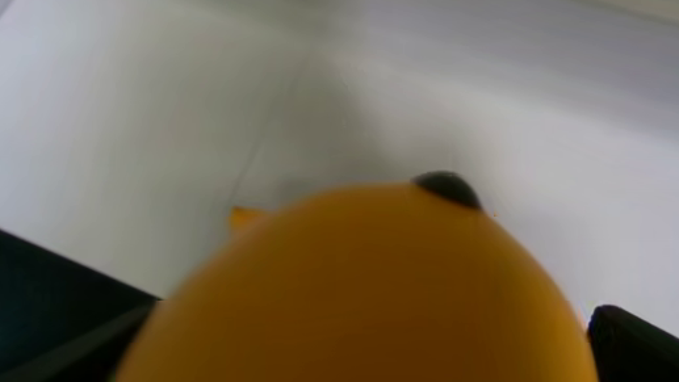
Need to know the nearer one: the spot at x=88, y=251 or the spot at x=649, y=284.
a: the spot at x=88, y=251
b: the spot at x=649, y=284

b

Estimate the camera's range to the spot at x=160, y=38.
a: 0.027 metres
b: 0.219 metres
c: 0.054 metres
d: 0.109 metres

b

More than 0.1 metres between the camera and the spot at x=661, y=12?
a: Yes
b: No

a

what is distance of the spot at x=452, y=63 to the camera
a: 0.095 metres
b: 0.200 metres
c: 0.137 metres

b

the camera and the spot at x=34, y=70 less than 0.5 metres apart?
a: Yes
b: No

a

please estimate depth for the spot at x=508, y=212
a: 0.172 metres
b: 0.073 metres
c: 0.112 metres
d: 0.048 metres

a

